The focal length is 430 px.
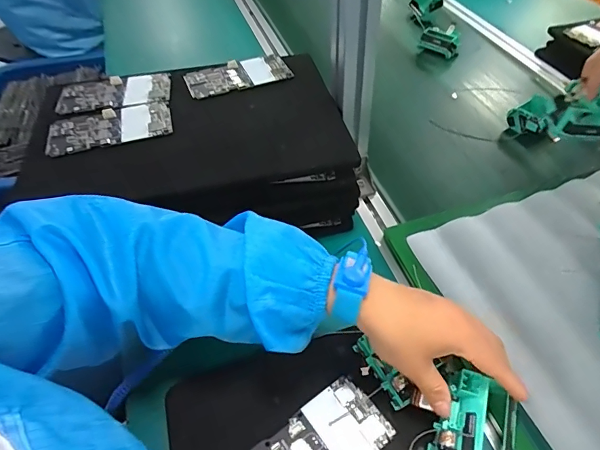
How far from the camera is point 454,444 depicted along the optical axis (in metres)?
0.325

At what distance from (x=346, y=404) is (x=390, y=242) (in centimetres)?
20.0

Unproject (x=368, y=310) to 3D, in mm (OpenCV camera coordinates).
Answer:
(51, 64, 313)

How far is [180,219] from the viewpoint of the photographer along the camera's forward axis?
13.43 inches

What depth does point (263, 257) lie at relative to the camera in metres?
0.321

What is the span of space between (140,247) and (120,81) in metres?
0.316

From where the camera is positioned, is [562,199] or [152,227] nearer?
[152,227]

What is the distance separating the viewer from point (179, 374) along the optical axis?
410 mm

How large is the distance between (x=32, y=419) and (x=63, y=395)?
0.094ft

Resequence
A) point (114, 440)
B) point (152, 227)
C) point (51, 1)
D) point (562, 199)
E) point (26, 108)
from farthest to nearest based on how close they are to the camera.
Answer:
point (51, 1) → point (26, 108) → point (562, 199) → point (152, 227) → point (114, 440)

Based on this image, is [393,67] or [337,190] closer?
[337,190]

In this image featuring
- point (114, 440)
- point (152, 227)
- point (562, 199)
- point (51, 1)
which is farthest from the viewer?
point (51, 1)

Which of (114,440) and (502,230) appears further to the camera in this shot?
(502,230)

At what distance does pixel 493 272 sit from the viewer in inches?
18.00

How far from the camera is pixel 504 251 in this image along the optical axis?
0.476 meters

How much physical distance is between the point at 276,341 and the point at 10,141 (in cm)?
81.1

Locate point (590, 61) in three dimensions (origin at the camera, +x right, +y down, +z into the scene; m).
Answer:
(0.377, -0.212, 0.532)

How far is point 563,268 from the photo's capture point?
45.3 centimetres

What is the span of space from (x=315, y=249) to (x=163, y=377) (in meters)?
0.200

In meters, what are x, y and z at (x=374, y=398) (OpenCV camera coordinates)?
(0.066, 0.153, 0.371)

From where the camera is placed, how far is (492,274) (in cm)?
45.5

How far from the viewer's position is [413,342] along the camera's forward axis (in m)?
0.311

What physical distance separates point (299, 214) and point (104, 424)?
28.2 centimetres
